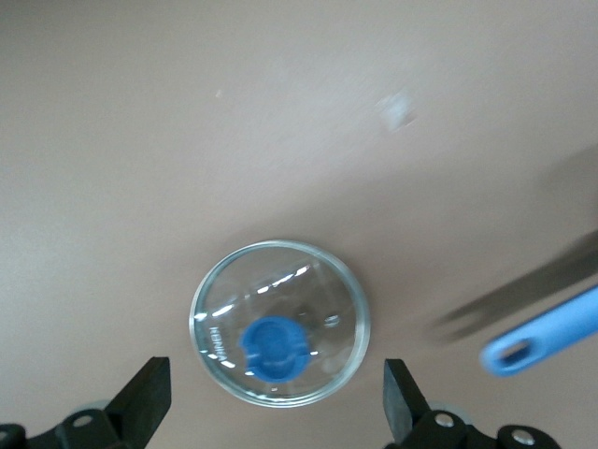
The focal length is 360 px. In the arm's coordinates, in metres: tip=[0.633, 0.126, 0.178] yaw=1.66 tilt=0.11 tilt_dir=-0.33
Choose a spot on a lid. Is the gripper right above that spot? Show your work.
Lid: at (278, 318)
Spot straight below the gripper: (299, 257)
Offset right in the picture ≈ -0.015 m
Offset up in the picture ≈ -0.038 m
Picture right, in the arm's axes = (cos(yaw), sin(yaw)) = (cos(1.66), sin(1.66)) = (-0.089, 0.996)
Picture up, in the arm's axes = (-sin(yaw), cos(yaw)) = (-0.996, -0.089)
Move = offset right × picture right + offset up × picture up = -0.015 × (-0.089, 0.996) + (-0.038) × (-0.996, -0.089) = (0.039, -0.012) m
Goal = tip + move = (0.633, 0.126) + (0.039, -0.012) = (0.672, 0.114) m
Length of the move = √(0.039² + (-0.012)²) = 0.041 m
Lined up (within 0.02 m)? 0.041 ≥ 0.02, so no
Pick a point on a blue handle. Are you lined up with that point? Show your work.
Blue handle: at (572, 322)
Spot straight below the gripper: (299, 257)
Offset right in the picture ≈ 0.192 m
Offset up in the picture ≈ -0.022 m
Picture right, in the arm's axes = (cos(yaw), sin(yaw)) = (cos(1.66), sin(1.66)) = (-0.089, 0.996)
Picture up, in the arm's axes = (-sin(yaw), cos(yaw)) = (-0.996, -0.089)
Move = offset right × picture right + offset up × picture up = 0.192 × (-0.089, 0.996) + (-0.022) × (-0.996, -0.089) = (0.005, 0.193) m
Goal = tip + move = (0.633, 0.126) + (0.005, 0.193) = (0.638, 0.319) m
Length of the move = √(0.005² + 0.193²) = 0.193 m
Lined up (within 0.02 m)? 0.193 ≥ 0.02, so no
